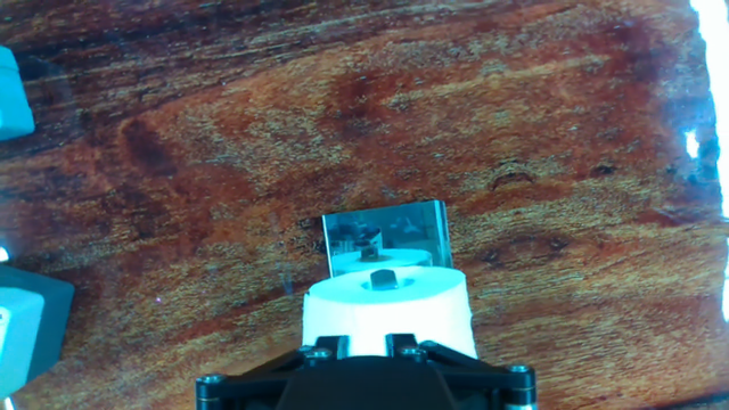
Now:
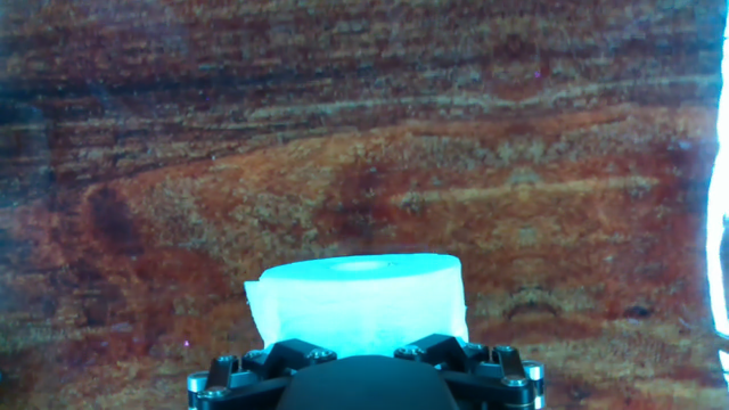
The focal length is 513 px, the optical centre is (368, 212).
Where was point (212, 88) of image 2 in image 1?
[213, 23]
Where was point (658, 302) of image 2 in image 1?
[619, 160]
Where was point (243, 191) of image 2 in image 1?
[253, 110]
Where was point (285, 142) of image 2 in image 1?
[283, 63]
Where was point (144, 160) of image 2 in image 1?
[164, 92]
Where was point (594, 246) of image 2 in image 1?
[559, 120]
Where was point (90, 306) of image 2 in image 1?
[139, 222]
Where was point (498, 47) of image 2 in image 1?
out of view
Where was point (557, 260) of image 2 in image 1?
[529, 135]
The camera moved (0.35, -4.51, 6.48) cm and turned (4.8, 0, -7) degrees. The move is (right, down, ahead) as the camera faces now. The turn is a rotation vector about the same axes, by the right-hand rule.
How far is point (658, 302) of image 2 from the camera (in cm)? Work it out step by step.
Same point in image 1: (619, 160)
Lens distortion: small
Without the rotation = (619, 160) rotated by (-4.8, 0, 7) degrees = (620, 234)
Parallax in y = 234 - 302 = -68 px
Pixels from centre = 234 - 212 = 22 px
Depth = (focal length * move down - pixels from centre * move ahead) / parallax = (513 * (-4.51) - 22 * 6.48) / (-68) = (-2313.63 - 142.56) / (-68) = -2456.19 / (-68) = 36.1 cm
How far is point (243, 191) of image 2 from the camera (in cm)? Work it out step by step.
Same point in image 1: (253, 110)
Lens distortion: small
Without the rotation = (253, 110) rotated by (-4.8, 0, 7) degrees = (265, 141)
Parallax in y = 141 - 191 = -50 px
Pixels from centre = 141 - 212 = -71 px
Depth = (focal length * move down - pixels from centre * move ahead) / parallax = (513 * (-4.51) - (-71) * 6.48) / (-50) = (-2313.63 - (-460.08)) / (-50) = -1853.55 / (-50) = 37.1 cm
